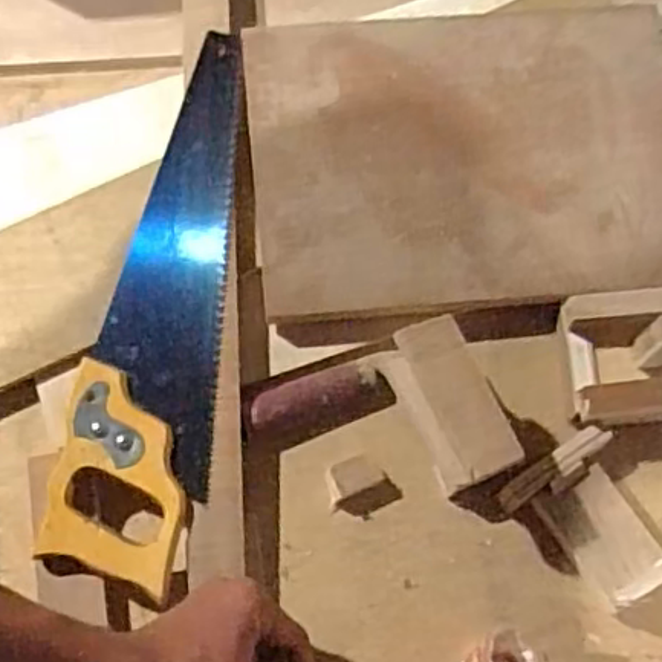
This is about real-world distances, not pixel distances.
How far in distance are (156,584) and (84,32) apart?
0.450 metres

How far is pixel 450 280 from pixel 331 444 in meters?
0.145

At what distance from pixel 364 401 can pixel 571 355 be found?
14.8 cm

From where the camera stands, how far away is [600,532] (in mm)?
598

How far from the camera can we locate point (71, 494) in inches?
22.58

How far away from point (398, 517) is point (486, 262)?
19.3 cm

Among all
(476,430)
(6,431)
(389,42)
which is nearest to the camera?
(476,430)

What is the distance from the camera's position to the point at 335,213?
0.645 m

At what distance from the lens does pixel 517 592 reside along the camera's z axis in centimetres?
59.7

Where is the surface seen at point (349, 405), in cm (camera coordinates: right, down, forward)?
(1.3, 5.4, 62.6)

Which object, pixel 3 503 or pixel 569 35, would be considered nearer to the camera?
pixel 3 503

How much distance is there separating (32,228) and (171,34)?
0.199 metres

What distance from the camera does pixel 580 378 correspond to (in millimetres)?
631

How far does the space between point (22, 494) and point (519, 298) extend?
380 millimetres

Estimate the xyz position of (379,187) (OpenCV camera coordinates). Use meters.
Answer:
(0.034, -0.103, 0.651)

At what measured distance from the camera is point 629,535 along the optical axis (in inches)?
23.51

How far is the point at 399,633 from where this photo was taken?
585 millimetres

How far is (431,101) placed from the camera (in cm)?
67.3

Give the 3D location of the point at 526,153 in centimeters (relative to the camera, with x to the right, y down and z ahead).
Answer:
(14.1, -12.8, 66.5)

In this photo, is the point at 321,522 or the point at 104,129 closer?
the point at 321,522

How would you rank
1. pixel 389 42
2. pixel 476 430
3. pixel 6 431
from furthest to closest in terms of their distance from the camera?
pixel 389 42 → pixel 6 431 → pixel 476 430

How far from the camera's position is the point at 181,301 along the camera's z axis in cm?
62.4

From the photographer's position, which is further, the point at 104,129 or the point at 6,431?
the point at 104,129
